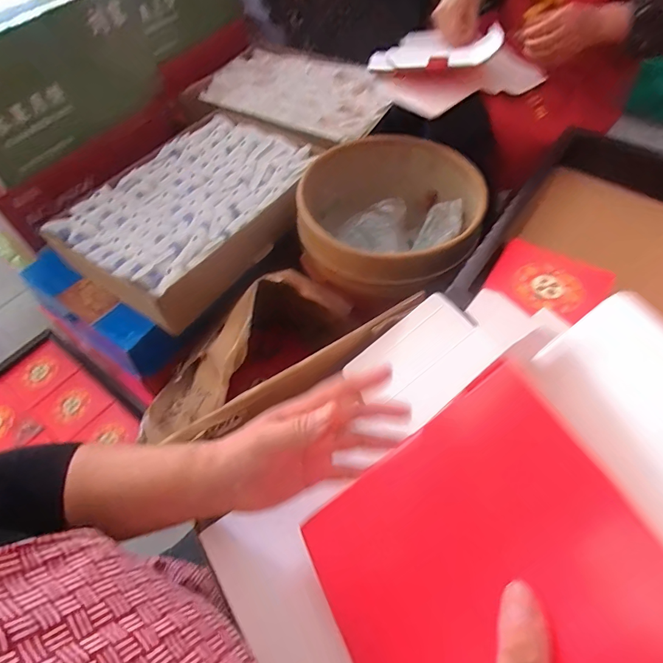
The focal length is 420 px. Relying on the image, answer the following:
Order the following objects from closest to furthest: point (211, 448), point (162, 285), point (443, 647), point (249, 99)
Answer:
1. point (443, 647)
2. point (211, 448)
3. point (162, 285)
4. point (249, 99)

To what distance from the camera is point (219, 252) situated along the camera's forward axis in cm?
69.0

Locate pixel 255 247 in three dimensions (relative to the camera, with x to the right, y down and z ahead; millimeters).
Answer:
(-136, -151, 749)

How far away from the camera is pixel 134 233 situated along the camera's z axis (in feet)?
2.39

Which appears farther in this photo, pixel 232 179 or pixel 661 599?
pixel 232 179

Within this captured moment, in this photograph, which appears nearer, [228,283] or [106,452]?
[106,452]

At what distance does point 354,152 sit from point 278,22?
756 mm

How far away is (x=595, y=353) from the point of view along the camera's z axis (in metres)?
0.21

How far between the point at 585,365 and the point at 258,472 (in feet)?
0.68

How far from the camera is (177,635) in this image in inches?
8.40

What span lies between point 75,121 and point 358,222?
1.906 feet

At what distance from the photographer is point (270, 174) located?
0.80m

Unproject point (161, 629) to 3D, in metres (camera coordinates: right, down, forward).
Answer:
(-0.086, 0.151, 0.211)

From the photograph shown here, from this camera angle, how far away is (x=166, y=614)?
0.22 metres

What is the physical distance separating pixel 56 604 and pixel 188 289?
0.53 metres

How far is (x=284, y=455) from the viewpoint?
0.28 metres

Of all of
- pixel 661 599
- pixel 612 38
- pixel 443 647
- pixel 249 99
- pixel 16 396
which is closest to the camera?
pixel 661 599

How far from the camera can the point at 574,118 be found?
821 mm

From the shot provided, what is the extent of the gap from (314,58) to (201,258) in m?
0.75

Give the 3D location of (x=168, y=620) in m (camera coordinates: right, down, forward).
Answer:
(-0.086, 0.152, 0.219)

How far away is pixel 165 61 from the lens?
106.5 centimetres

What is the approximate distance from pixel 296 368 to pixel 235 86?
93.3 centimetres

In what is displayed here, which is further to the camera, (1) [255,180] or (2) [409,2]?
(2) [409,2]
